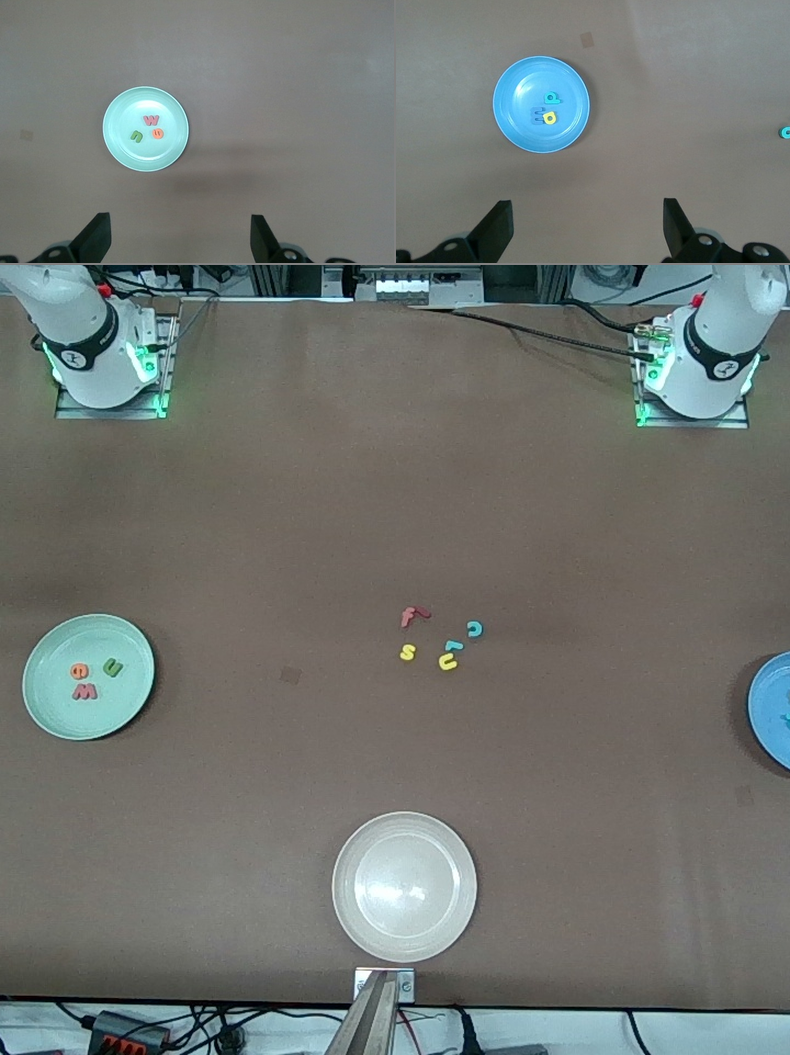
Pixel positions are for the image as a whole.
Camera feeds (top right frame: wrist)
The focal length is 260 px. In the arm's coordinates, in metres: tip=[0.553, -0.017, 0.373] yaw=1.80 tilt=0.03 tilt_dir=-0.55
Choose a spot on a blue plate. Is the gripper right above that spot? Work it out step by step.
Blue plate: at (517, 110)
Where the gripper would land: (604, 116)
Offset right in the picture ≈ -0.183 m
Offset up in the picture ≈ 0.016 m
Picture right, in the arm's axes = (cos(yaw), sin(yaw)) = (cos(1.80), sin(1.80)) = (-0.227, 0.974)
Picture up, in the arm's axes = (-sin(yaw), cos(yaw)) = (-0.974, -0.227)
Move = offset right × picture right + offset up × picture up = -0.183 × (-0.227, 0.974) + 0.016 × (-0.974, -0.227) = (0.026, -0.182) m
Goal = tip + move = (0.553, -0.017) + (0.026, -0.182) = (0.579, -0.199) m
Distance to move = √(0.026² + (-0.182)²) = 0.184 m
Lined up (within 0.02 m)? 0.184 ≥ 0.02, so no
